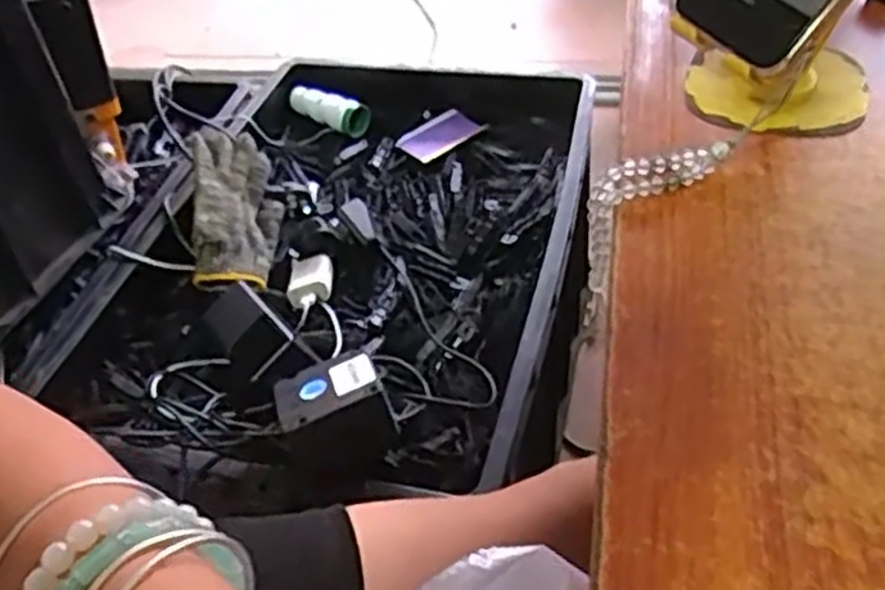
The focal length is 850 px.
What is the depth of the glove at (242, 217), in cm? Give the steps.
Endpoints: (226, 130), (229, 283)
Real size ≈ 15.8 cm
Size in the image = √((229 − 226)² + (283 − 130)²) = 153 px
Depth = focal length × real size ÷ size in the image = 850 × 15.8 ÷ 153 = 87.8 cm
